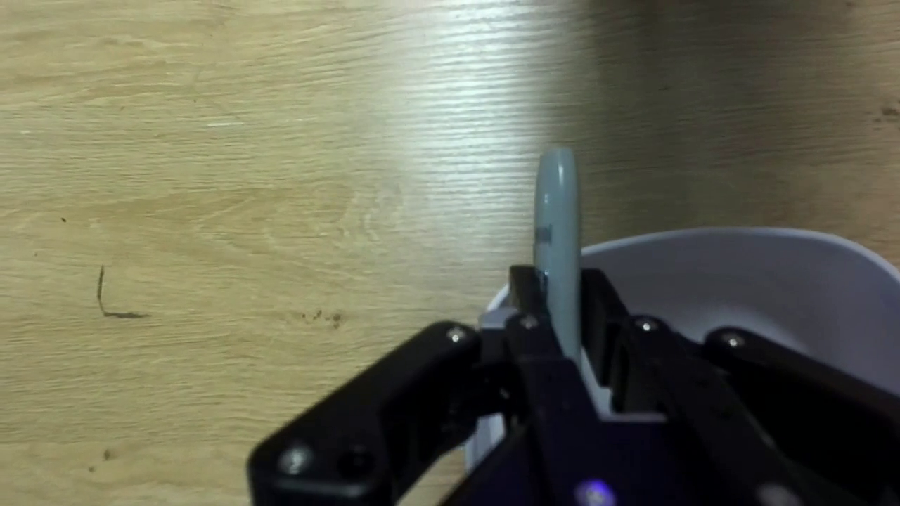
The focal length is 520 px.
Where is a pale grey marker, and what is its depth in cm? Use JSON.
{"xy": [559, 204], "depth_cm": 17.3}
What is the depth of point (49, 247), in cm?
29.2
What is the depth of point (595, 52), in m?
0.280
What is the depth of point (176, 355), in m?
0.275
